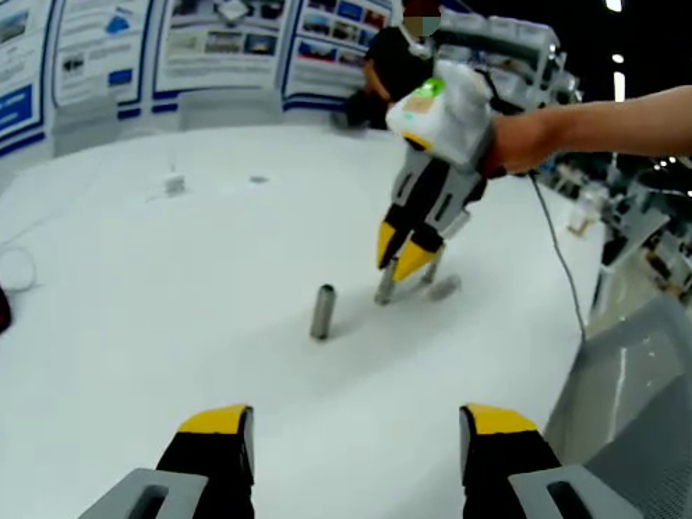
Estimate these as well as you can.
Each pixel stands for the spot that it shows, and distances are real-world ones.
Measured point to point, point 514,46 and point 440,420 are 276.3 centimetres apart.
The segment joining point 127,249 and point 507,49 has a length of 293.1 centimetres.
The direct distance between point 466,70 and point 216,352 works out to 29.3 centimetres.
Of point 514,46 and point 440,420, the lower depth value goes to point 440,420.
